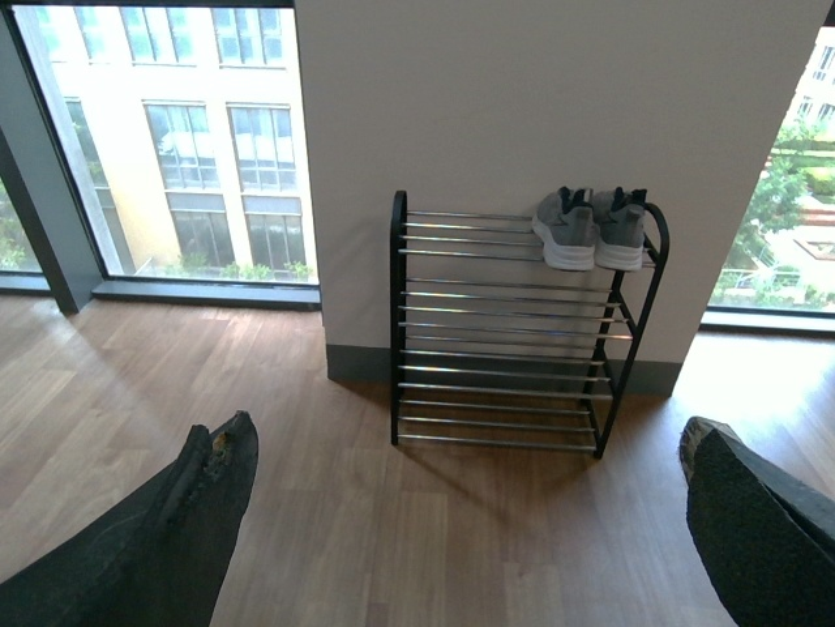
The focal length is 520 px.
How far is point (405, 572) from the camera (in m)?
0.895
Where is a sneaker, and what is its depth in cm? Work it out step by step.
Location: (564, 218)
Edge pixels: (564, 187), (564, 269)
Size in the image = 269 - 187 = 82 px
Actual size ~ 14.1 cm
Depth = focal length * actual size / size in the image = 520 * 14.1 / 82 = 89.4 cm
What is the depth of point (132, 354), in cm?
144.1
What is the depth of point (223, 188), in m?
1.587
